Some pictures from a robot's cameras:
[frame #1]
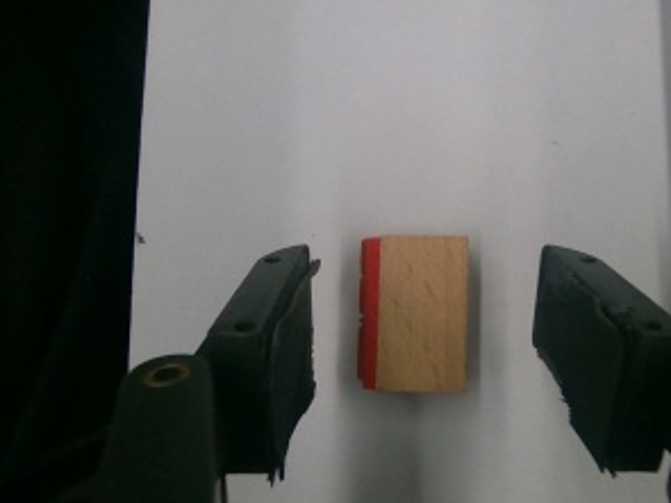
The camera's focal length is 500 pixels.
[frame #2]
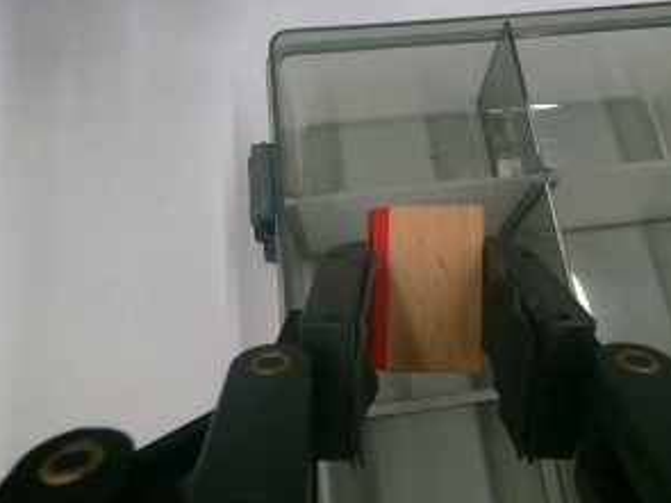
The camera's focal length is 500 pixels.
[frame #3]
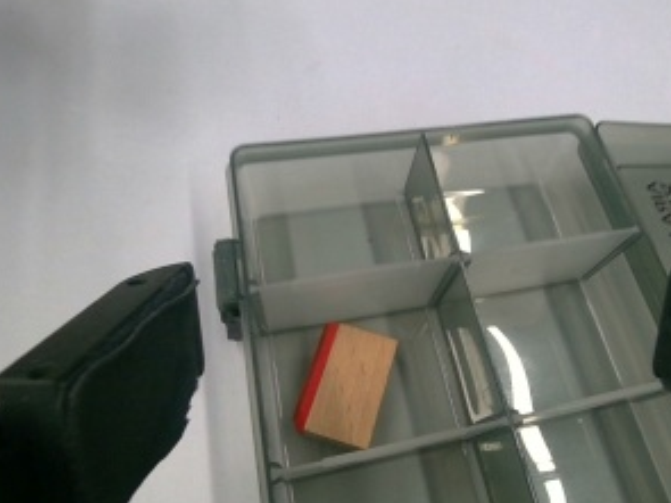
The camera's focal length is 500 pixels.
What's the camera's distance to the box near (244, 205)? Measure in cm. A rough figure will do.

Roughly 15cm.

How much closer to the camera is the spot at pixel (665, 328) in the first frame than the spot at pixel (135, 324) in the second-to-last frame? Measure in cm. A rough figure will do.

9cm.

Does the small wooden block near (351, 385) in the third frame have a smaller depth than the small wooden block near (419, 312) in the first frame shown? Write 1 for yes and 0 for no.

0

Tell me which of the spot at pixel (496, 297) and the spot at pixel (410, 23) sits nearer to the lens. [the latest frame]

The spot at pixel (496, 297).

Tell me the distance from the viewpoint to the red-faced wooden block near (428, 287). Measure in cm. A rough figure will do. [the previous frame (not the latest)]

Roughly 9cm.

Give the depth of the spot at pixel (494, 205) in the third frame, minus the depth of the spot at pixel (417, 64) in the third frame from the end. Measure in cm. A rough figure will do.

7cm.

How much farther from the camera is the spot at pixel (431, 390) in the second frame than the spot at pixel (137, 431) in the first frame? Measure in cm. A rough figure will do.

9cm.

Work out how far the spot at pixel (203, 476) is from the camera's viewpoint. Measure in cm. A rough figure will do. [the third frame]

Roughly 16cm.

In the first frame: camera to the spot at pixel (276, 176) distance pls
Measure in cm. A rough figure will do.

Roughly 14cm.

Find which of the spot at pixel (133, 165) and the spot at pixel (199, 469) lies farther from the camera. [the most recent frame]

The spot at pixel (133, 165).

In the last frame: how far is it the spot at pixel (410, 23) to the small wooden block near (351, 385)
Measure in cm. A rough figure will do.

Roughly 19cm.

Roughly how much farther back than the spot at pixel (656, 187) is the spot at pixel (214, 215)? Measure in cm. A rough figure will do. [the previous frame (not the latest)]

Roughly 4cm.

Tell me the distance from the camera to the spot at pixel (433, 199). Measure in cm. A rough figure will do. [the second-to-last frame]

Roughly 12cm.

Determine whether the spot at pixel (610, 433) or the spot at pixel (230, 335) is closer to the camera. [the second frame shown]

The spot at pixel (610, 433).

